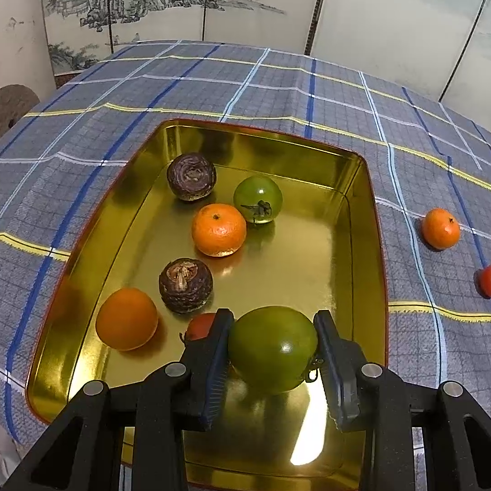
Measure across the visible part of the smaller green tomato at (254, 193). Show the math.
True span ≈ 3.6 cm
Opposite edges: (244, 179), (274, 219)
Span in the image = sqrt((274 - 244)^2 + (219 - 179)^2) = 50 px
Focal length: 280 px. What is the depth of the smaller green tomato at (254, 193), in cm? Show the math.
Depth = focal length * true span / span in the image = 280 * 3.6 / 50 = 20.2 cm
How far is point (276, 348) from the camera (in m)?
0.090
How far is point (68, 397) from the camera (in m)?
0.117
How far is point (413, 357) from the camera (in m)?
0.169
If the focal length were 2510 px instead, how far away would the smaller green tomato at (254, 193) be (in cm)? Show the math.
Depth = focal length * true span / span in the image = 2510 * 3.6 / 50 = 180.7 cm
